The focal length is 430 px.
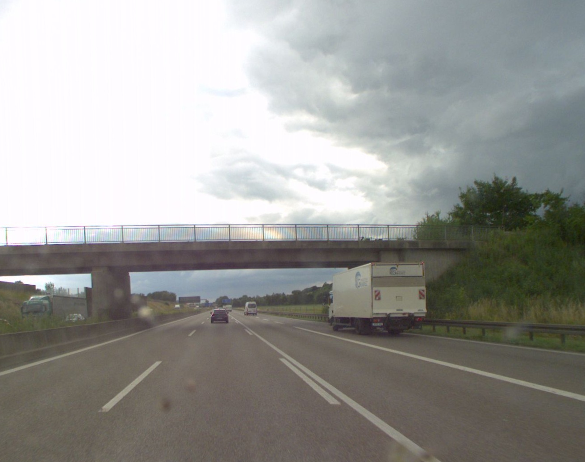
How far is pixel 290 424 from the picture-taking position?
5295 mm

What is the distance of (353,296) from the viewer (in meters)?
23.2

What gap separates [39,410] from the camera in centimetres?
567

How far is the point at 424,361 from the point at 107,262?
23.7m

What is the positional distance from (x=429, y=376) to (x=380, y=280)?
11.0 m

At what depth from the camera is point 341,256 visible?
35.0 meters

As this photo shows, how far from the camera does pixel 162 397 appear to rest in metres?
6.67

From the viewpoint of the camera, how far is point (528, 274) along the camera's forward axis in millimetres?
31922

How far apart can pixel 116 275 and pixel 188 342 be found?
50.2ft

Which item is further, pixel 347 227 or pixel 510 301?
pixel 347 227

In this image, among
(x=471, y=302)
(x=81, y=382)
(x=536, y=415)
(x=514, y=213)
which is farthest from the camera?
(x=514, y=213)

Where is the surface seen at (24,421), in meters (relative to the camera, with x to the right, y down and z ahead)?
(-3.69, 2.55, 5.11)

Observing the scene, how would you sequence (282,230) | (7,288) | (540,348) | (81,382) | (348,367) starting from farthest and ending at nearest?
(7,288) → (282,230) → (540,348) → (348,367) → (81,382)

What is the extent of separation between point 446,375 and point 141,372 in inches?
266

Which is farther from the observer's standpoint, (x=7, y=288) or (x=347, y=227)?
(x=7, y=288)

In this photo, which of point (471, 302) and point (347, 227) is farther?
point (347, 227)

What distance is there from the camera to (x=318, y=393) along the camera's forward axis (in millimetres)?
7290

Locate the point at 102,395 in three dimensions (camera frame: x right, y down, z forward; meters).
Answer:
(-3.38, 2.86, 6.92)

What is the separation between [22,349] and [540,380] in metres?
13.1

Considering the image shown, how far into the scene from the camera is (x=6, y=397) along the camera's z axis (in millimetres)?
6555

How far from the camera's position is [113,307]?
29.1 metres

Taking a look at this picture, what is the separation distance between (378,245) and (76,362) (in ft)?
87.2

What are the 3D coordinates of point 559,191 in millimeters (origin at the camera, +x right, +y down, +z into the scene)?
(20375, -2608, 39432)
